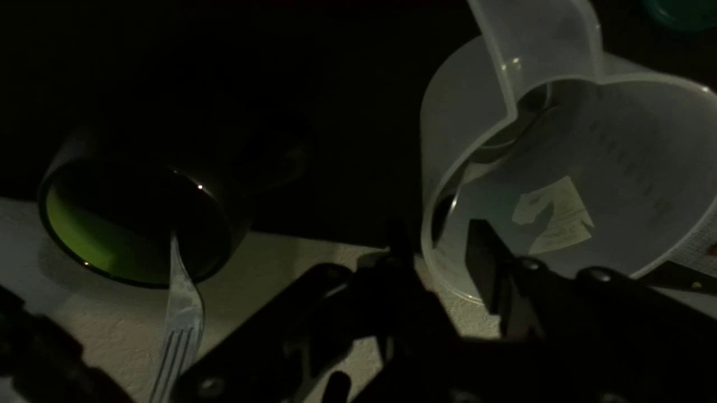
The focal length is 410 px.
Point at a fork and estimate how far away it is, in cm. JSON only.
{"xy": [182, 313], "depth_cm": 21.2}
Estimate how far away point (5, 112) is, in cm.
27.3
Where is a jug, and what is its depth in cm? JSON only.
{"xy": [448, 112], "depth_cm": 19.7}
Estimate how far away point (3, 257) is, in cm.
28.0
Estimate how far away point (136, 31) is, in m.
0.239
